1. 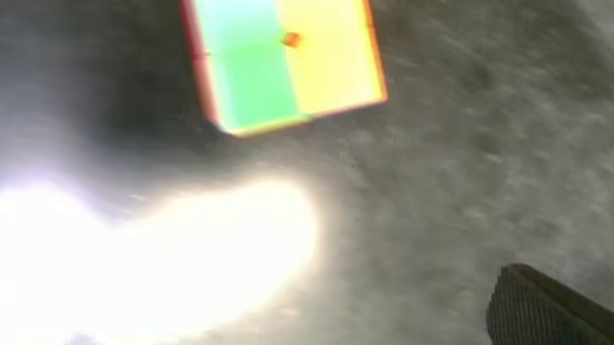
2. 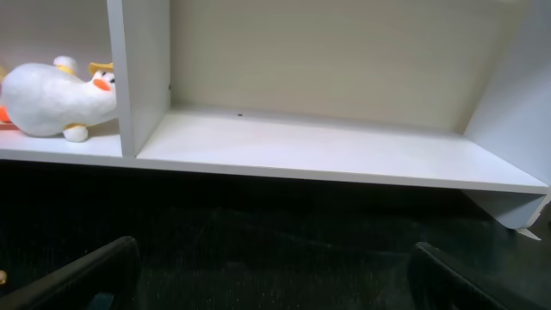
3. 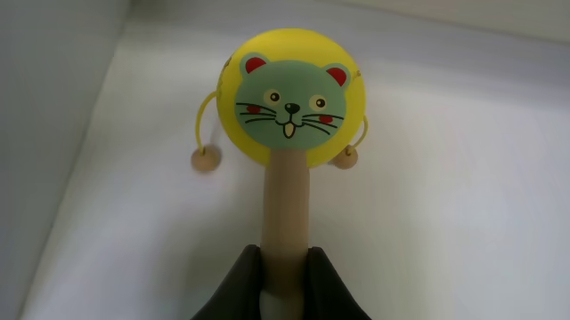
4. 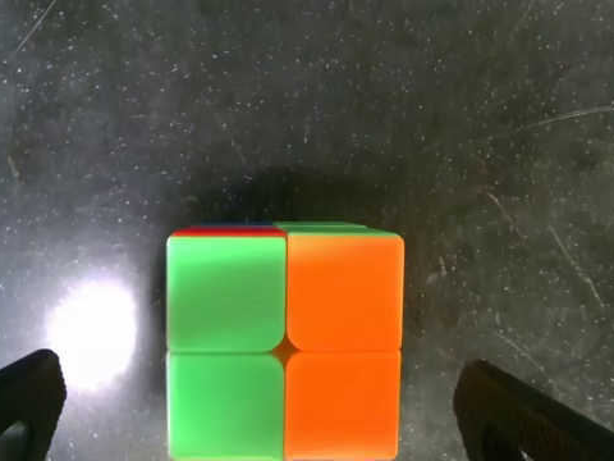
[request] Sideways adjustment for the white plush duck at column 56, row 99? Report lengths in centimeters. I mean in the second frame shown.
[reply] 23.0 to the left
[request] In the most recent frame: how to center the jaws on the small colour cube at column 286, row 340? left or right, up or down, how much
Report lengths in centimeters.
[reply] 0.5 to the right and 1.1 up
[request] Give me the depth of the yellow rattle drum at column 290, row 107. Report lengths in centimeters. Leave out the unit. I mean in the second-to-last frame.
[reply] 10.0
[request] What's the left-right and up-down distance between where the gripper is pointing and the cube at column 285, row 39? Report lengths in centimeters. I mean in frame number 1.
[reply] 1.5 to the right and 0.9 up
